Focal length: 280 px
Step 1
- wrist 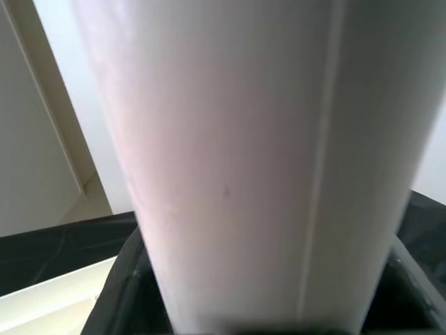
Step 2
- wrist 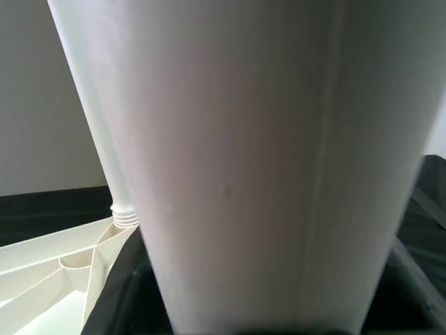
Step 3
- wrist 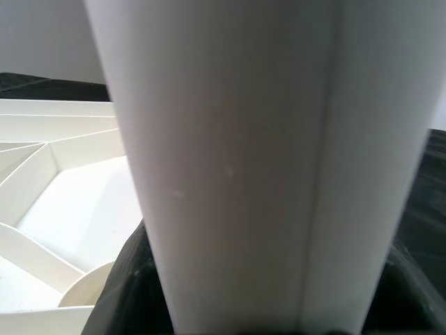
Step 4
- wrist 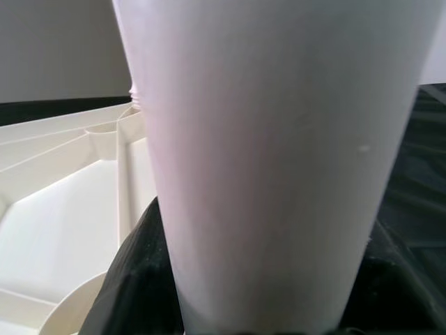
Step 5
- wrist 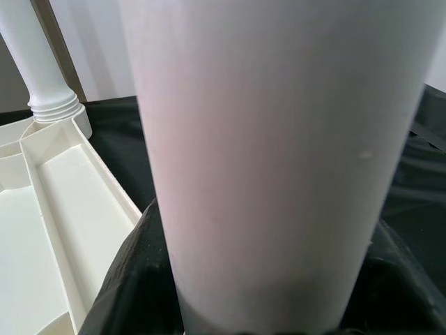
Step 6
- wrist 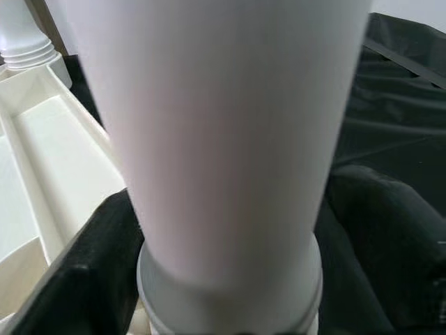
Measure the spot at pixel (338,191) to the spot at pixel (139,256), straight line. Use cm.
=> 5.9 cm
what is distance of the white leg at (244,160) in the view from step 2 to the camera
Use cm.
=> 4.6 cm
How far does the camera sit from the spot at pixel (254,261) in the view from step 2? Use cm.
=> 5.4 cm
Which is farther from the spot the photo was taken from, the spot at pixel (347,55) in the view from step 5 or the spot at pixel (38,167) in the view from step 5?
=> The spot at pixel (38,167) in the view from step 5
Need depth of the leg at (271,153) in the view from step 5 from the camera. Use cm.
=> 4.7 cm
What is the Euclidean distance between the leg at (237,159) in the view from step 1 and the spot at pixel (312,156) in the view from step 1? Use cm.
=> 1.2 cm
